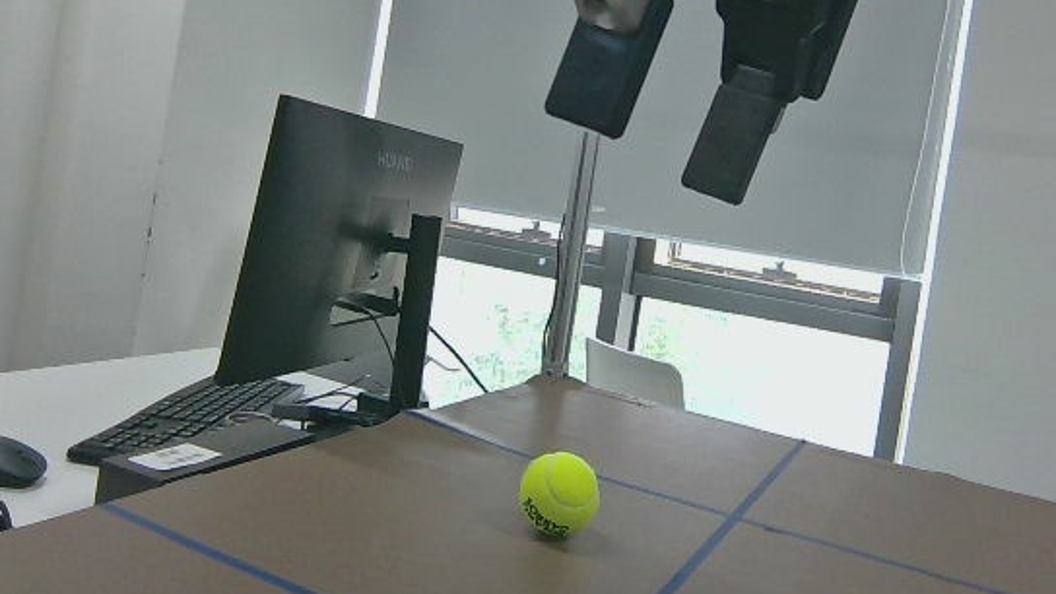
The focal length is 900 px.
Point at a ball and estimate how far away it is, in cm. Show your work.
Location: (560, 492)
Endpoints: (559, 453), (559, 536)
Apparent span = 536 - 453 = 83 px
Physical span ≈ 6.7 cm
Distance = focal length * physical span / apparent span = 900 * 6.7 / 83 = 72.7 cm
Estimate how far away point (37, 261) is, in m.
2.206
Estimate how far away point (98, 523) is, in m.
0.653
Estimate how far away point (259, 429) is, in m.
1.021
